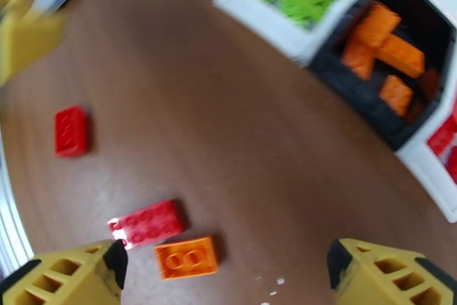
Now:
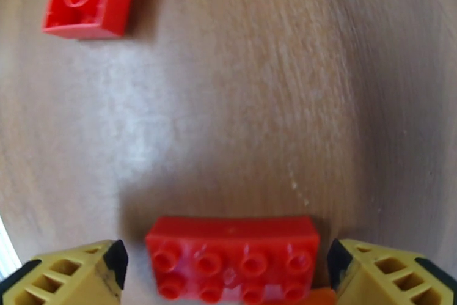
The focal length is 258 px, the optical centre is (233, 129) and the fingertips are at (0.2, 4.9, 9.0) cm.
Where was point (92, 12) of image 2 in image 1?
[72, 144]
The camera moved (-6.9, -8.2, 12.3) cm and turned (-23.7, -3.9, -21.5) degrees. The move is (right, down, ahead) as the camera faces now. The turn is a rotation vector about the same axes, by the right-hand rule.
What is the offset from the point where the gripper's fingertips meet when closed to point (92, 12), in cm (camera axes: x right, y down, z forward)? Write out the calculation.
In image 1: (72, 144)
Lens distortion: too large to triangulate
Depth by eye ≈ 7.6 cm
Right of the camera ≈ -5.2 cm
Down from the camera ≈ -4.3 cm
From the fingertips = (right, down, depth) − fingertips = (-5.2, -4.3, 7.6) − (0.2, 4.9, 9.0) = (-5.4, -9.2, -1.4) cm
If I closed now, would that point be between the fingertips? no
